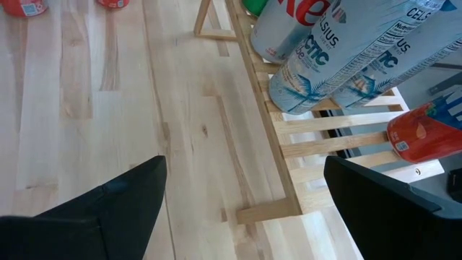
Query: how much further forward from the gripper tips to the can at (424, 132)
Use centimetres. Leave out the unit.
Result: 14.7
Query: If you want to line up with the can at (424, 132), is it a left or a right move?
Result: right
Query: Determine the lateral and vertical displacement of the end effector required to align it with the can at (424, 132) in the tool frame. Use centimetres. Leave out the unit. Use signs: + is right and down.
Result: [20.9, 4.1]
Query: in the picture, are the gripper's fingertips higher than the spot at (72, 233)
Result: yes
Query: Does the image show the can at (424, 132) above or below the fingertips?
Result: above
